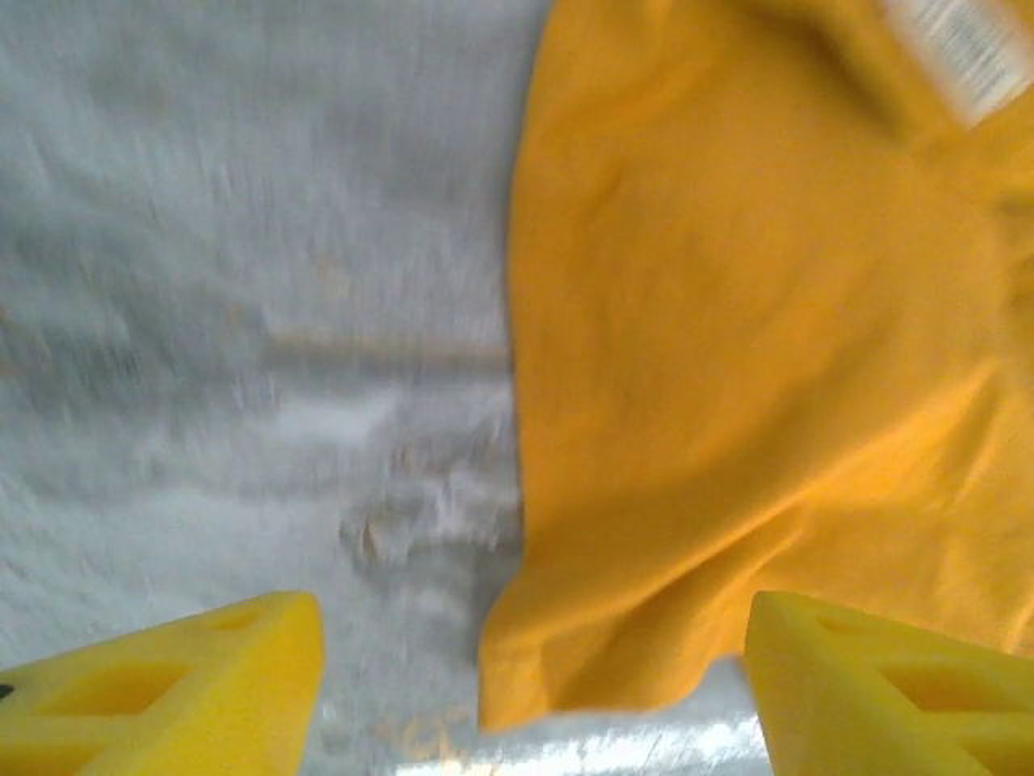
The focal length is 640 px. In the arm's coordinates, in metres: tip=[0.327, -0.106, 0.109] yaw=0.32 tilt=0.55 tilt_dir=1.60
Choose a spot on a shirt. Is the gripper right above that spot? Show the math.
Shirt: at (760, 324)
Going straight down, the gripper lands at: (477, 531)
Gap right in the image ≈ 0.085 m
Gap up in the image ≈ 0.062 m
Image right, in the arm's axes = (cos(yaw), sin(yaw)) = (cos(0.32), sin(0.32)) = (0.949, 0.315)
Image up, in the arm's axes = (-sin(yaw), cos(yaw)) = (-0.315, 0.949)
Move = gap right × image right + gap up × image up = 0.085 × (0.949, 0.315) + 0.062 × (-0.315, 0.949) = (0.061, 0.086) m
Goal = tip + move = (0.327, -0.106) + (0.061, 0.086) = (0.388, -0.020) m
Length of the move = √(0.061² + 0.086²) = 0.105 m
Lined up (within 0.02 m)? 0.105 ≥ 0.02, so no
